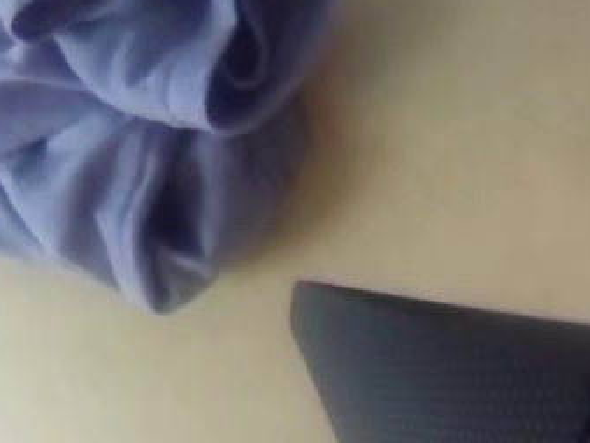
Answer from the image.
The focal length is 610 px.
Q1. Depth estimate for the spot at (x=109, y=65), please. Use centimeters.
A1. Relative to the camera, the spot at (x=109, y=65) sits at a depth of 15.2 centimeters.

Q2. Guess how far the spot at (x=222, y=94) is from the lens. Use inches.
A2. The camera sees the spot at (x=222, y=94) at a depth of 5.8 inches.

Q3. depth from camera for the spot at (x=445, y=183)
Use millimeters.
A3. The spot at (x=445, y=183) appears at a camera distance of 187 millimeters.

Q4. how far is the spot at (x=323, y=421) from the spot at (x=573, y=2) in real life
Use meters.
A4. The vector from the spot at (x=573, y=2) to the spot at (x=323, y=421) has a length of 0.160 meters.

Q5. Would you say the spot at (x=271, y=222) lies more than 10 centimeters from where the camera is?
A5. Yes.

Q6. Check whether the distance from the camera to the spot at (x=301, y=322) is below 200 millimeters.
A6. Yes.

